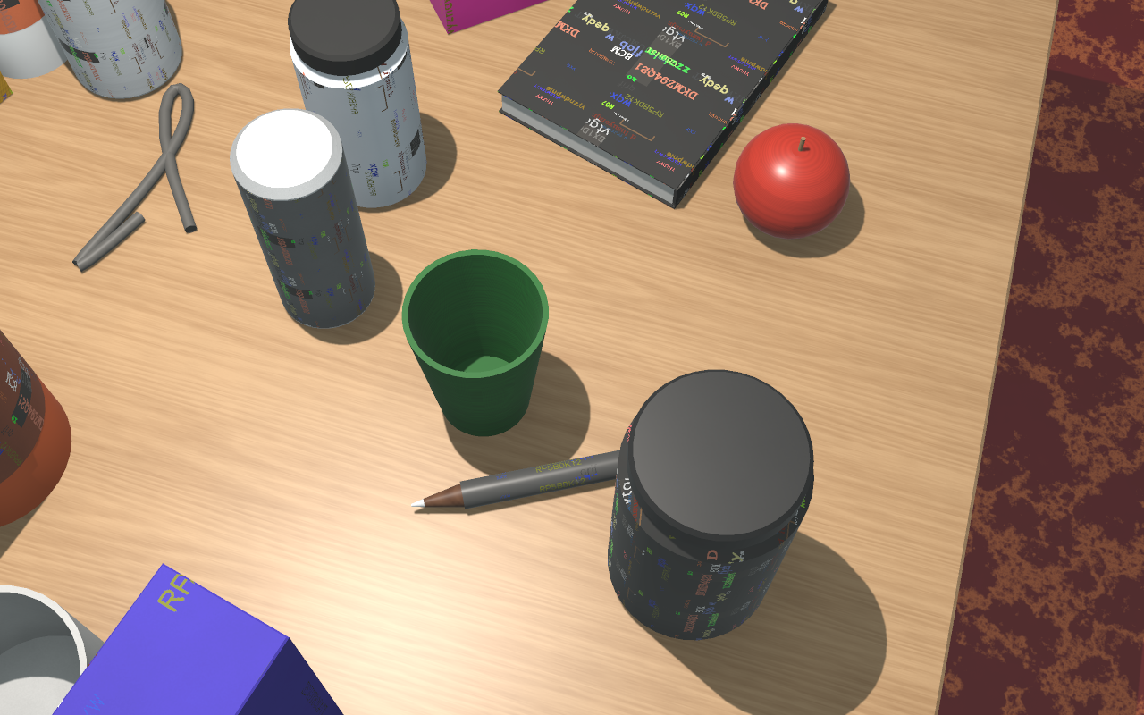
[request] Camera distance of pixel [724, 537] (cm)? Just the number.
[reply] 50.9
[request] Estimate how far the marker @ [526, 482] lies from the jar @ [707, 501] in the physical scene. [cm] Just the number.
[reply] 16.4
[request] Is the camera more than 100 centimeters away from pixel [74, 105]? Answer yes or no.
[reply] No.
[request] I'd like to know which is nearer the camera: the can @ [305, 215] or the jar @ [707, 501].
[reply] jar
